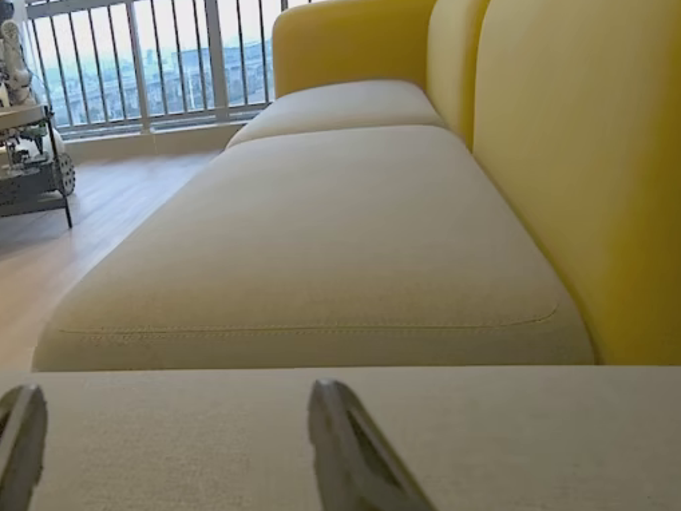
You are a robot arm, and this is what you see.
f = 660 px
distance camera the point at (352, 170)
Report lengths in mm.
Answer:
The distance from the camera to the point at (352, 170) is 1161 mm.
distance from camera to the point at (415, 276), in mm?
Answer:
Measured from the camera, the point at (415, 276) is 693 mm away.
Tell me whether the point at (542, 230) is closer to the camera than the point at (331, 115). (yes/no)
Answer:
yes
